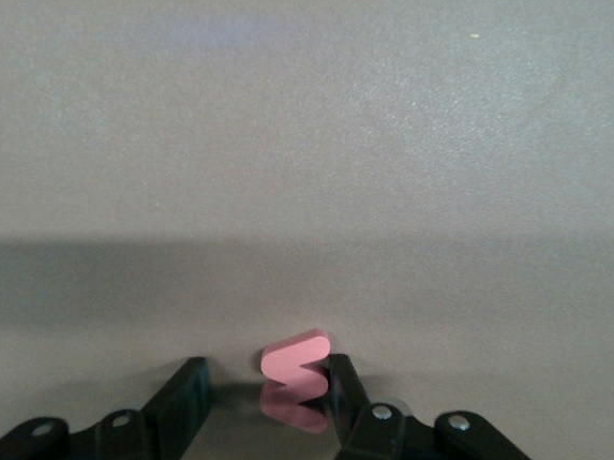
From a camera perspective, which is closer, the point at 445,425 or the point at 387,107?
the point at 445,425

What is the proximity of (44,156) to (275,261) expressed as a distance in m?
0.090

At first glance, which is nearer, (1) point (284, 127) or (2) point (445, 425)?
(2) point (445, 425)

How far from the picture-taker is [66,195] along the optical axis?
0.473 ft

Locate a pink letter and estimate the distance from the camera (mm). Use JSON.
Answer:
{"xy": [297, 358], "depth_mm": 148}

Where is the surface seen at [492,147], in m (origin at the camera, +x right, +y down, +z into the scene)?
(0.067, -0.030, 0.150)

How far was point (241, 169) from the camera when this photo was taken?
0.480 feet

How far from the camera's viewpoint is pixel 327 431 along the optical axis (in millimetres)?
158

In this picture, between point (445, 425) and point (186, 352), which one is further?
point (186, 352)

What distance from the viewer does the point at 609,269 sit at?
157mm

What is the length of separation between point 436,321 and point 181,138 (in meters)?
0.114

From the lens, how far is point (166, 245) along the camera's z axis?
14.8cm

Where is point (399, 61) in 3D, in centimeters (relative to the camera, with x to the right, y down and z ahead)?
(3.2, -5.9, 14.5)

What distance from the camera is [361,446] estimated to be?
0.315 feet

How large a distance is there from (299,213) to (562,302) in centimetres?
10.4

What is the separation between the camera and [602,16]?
14.7 cm

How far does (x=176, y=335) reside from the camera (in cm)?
15.2

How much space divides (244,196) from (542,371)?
0.427ft
